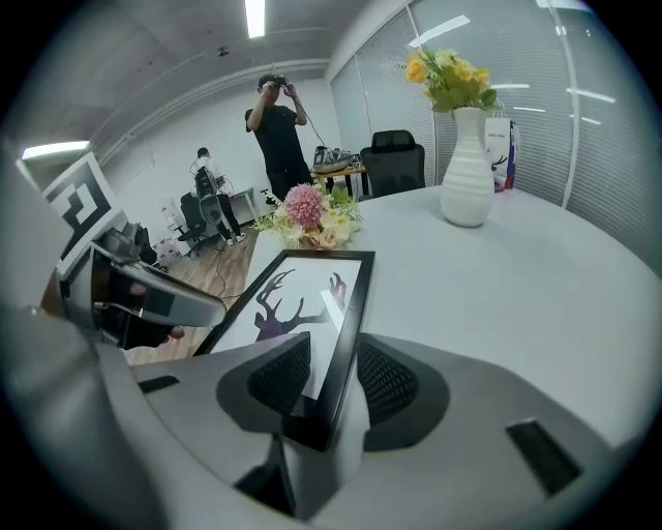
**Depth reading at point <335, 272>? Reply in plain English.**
About 0.177 m.

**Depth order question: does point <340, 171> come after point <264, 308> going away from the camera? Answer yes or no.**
Yes.

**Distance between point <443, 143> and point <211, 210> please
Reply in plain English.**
3.052 m or so.

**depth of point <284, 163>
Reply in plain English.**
Its depth is about 1.239 m.

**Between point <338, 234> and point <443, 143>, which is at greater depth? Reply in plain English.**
Looks like point <443, 143>.

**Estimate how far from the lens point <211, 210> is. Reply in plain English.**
About 2.050 m from the camera.

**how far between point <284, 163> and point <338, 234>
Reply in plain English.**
The distance is about 1.370 m.

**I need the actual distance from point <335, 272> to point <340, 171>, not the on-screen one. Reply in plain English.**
Close to 1.579 m.

